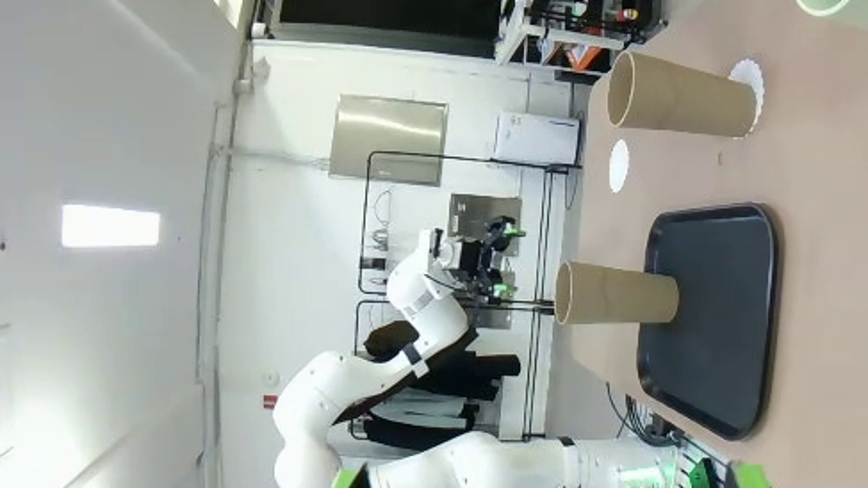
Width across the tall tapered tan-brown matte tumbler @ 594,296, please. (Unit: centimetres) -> roughly 6.9 cm
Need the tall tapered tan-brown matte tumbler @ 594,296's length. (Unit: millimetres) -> roughly 167 mm
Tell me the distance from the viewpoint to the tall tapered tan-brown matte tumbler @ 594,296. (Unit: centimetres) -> roughly 81.9 cm
